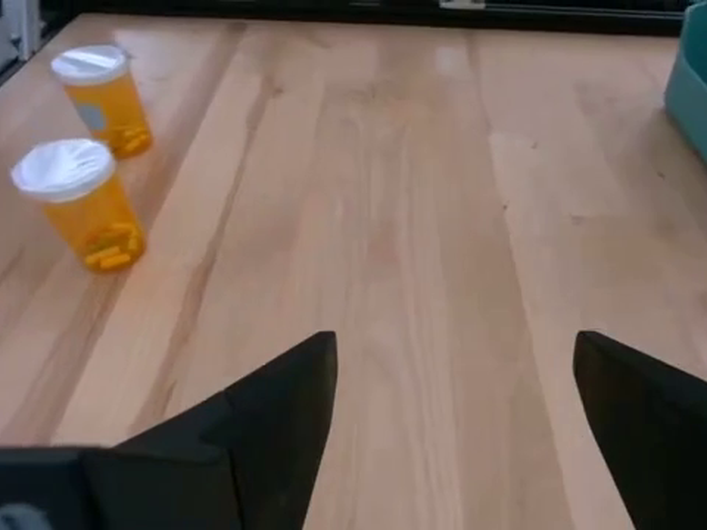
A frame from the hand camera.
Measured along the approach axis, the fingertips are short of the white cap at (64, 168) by 5.8 inches.
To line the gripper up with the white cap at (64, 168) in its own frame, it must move 0.7 inches up.
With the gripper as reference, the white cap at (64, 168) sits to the left.
